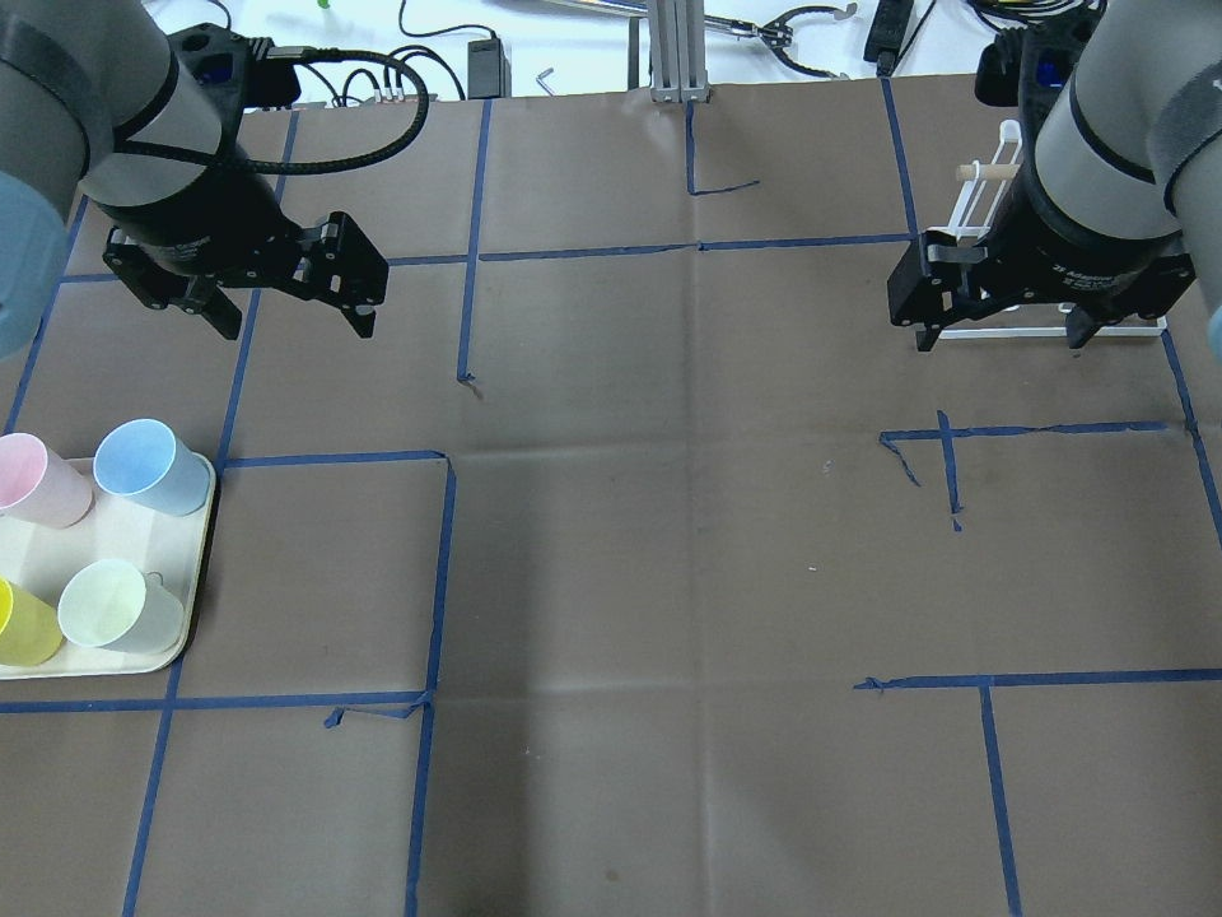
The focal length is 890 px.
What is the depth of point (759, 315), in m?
0.944
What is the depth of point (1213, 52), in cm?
26.4
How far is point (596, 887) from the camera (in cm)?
72.4
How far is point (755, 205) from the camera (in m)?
1.001
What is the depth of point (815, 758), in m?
0.758
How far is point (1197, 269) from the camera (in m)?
0.279
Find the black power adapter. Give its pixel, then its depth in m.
(489, 71), 1.203 m
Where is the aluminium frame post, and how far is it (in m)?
(680, 74), 1.032 m
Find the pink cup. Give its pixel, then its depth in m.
(12, 475), 0.865 m
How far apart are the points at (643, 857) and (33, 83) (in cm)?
65.6
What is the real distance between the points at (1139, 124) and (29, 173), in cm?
38.6
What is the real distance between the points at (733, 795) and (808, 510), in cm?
26.7
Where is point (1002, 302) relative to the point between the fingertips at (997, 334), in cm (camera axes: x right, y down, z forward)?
-2.6, -0.6, -8.0
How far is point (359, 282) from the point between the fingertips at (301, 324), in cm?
9.7
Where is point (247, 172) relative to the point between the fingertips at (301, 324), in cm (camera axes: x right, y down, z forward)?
2.9, -5.8, -13.5
